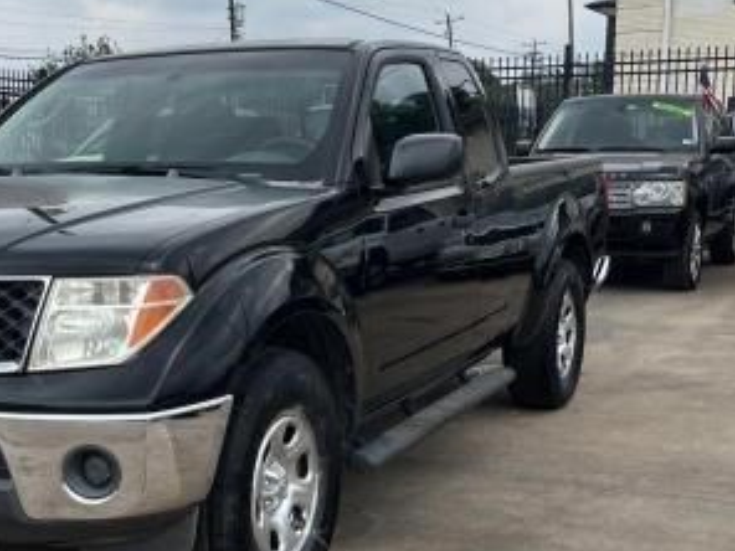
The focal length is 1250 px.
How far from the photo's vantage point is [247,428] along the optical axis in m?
3.30

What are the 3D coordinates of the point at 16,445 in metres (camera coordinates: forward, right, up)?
(2.97, -0.86, -0.41)

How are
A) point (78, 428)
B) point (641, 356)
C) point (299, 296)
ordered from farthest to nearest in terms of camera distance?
1. point (641, 356)
2. point (299, 296)
3. point (78, 428)

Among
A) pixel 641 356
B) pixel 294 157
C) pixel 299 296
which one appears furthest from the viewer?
pixel 641 356

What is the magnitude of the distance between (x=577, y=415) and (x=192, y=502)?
147 inches

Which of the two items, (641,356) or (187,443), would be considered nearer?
(187,443)

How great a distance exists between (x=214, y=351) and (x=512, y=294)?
279 centimetres

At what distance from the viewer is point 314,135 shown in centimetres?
431

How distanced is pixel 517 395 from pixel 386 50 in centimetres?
233

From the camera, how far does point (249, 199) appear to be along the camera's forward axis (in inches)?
149

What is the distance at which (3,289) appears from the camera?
308 cm

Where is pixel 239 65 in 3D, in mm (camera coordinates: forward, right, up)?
(4705, -481, 786)

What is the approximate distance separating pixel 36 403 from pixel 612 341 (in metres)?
6.51

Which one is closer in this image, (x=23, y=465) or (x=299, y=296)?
(x=23, y=465)

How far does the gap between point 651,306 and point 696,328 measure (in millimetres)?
1236

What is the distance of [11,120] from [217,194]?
1534 mm

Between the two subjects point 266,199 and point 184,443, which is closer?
point 184,443

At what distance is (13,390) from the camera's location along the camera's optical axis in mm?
3004

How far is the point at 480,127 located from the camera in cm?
574

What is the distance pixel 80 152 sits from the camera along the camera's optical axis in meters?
4.51

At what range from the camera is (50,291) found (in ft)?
10.1

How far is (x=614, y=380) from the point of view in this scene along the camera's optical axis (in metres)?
7.51

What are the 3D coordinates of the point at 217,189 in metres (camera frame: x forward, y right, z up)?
(3.92, -0.47, 0.27)
